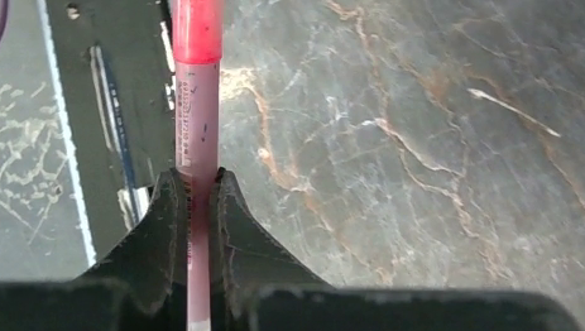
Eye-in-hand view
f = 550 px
Operator: In three-dimensional space, how far apart are pixel (228, 102) and pixel (19, 279)? Tell me briefly.
Robot: Somewhere around 29.0 cm.
Operator: closer to camera: pixel (228, 102) or pixel (421, 20)? Tell me briefly.
Robot: Pixel (421, 20) is nearer the lens.
Operator: Please estimate how far pixel (421, 20) lies from pixel (177, 66). Tell me briefly.
Robot: The distance is about 12.6 cm.
Operator: At what distance from the camera does pixel (421, 255) appear? Tell me briefly.
Robot: That's 23.8 cm.
Operator: For the log: distance between pixel (557, 149) and pixel (421, 255)? Tell me briefly.
Robot: 6.7 cm or so.
Operator: Camera distance of pixel (557, 149)? Tell me briefly.
Robot: The depth is 20.3 cm.
